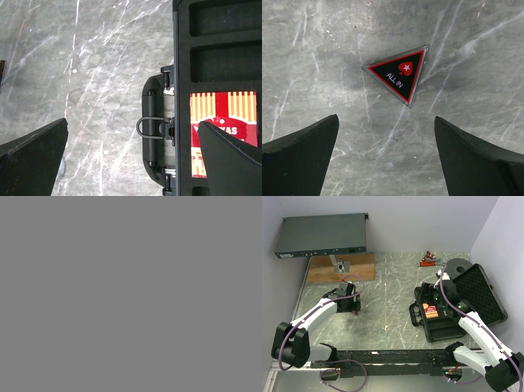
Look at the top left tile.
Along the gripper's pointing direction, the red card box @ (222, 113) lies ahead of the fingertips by 55 mm.
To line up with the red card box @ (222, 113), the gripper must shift right.
